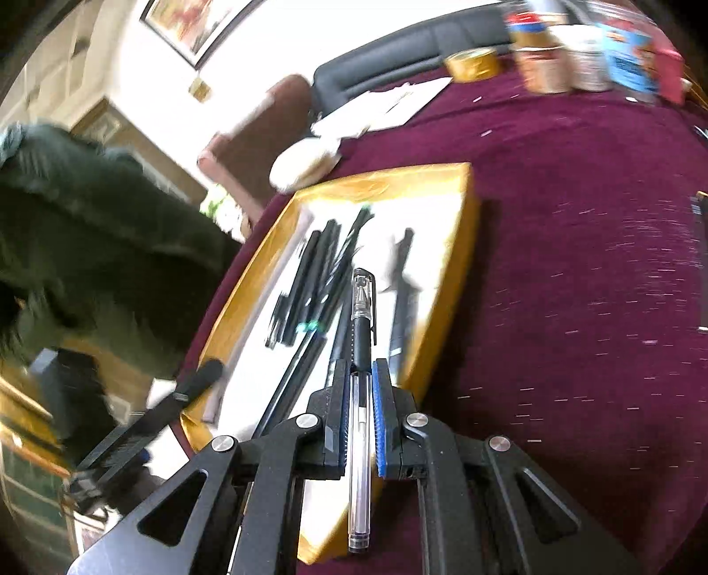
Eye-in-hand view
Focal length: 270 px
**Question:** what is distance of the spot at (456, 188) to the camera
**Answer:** 21.7 centimeters

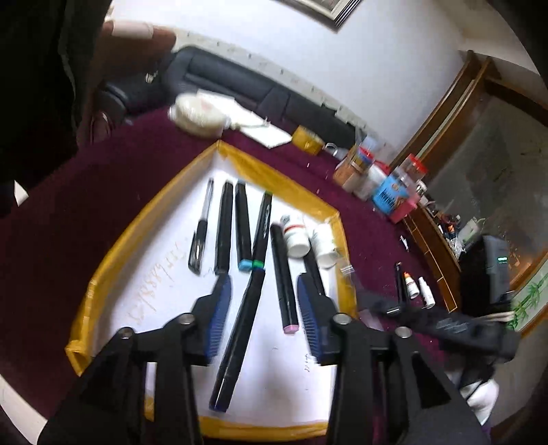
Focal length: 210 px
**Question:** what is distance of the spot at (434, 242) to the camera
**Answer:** 94.5 centimeters

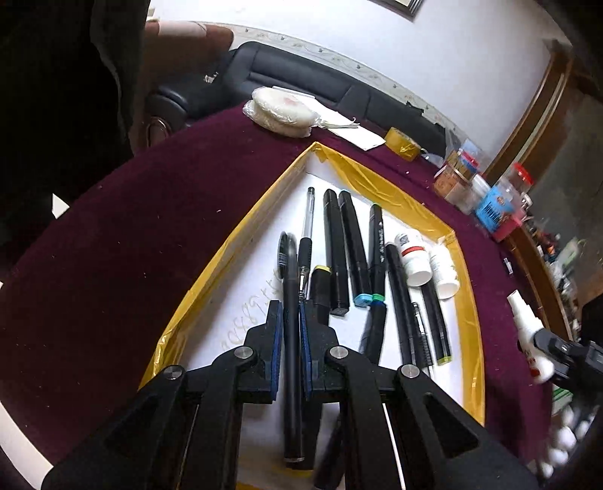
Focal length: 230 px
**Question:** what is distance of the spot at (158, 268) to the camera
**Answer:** 13.8 centimeters

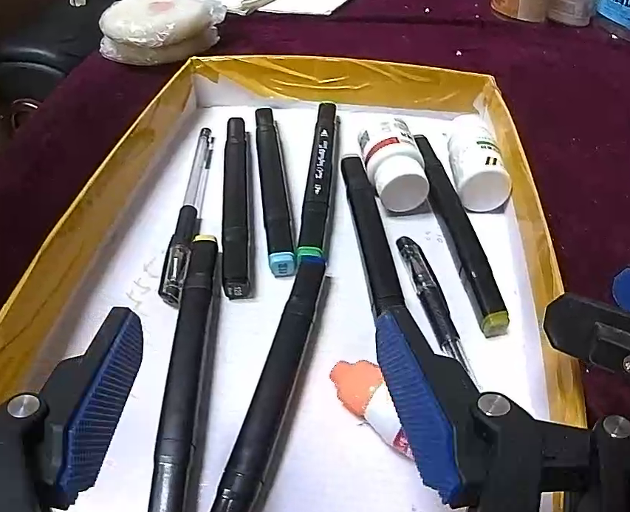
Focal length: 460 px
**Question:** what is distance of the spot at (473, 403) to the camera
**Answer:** 8.3 centimeters

